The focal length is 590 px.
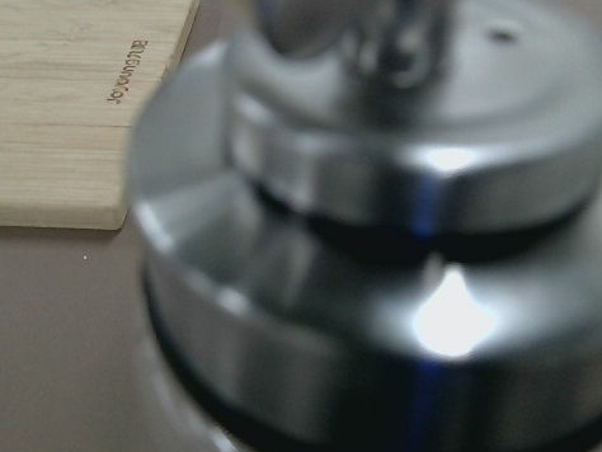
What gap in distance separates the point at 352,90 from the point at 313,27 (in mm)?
37

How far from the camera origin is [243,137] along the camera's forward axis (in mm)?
203

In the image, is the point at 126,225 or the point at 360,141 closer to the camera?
the point at 360,141

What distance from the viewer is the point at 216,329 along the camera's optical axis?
0.179 metres

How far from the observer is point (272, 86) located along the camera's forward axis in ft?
0.665

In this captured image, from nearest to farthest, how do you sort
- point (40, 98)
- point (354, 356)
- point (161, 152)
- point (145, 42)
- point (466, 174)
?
point (354, 356) → point (466, 174) → point (161, 152) → point (40, 98) → point (145, 42)

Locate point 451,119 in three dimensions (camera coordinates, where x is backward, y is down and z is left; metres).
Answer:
(-0.200, -0.036, -0.051)

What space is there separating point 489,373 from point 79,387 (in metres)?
0.165

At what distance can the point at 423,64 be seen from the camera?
0.656ft

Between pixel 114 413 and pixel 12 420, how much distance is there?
0.041 metres

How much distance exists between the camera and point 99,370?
0.817 ft

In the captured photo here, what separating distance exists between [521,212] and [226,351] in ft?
0.349

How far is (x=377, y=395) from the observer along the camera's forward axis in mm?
169

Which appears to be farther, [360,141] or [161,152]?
[161,152]

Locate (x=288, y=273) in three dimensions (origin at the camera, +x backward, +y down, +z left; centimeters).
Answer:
(-17.7, 1.4, 0.4)

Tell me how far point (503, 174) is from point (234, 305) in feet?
0.314

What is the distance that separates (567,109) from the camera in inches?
8.70

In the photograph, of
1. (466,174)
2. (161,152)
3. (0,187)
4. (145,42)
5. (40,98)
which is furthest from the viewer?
(145,42)

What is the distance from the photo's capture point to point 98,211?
0.293 meters

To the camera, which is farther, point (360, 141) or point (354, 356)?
point (360, 141)

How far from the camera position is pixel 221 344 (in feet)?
0.592

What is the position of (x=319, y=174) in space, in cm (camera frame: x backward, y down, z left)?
(-18.8, -1.7, -0.6)

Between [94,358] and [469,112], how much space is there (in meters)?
0.183
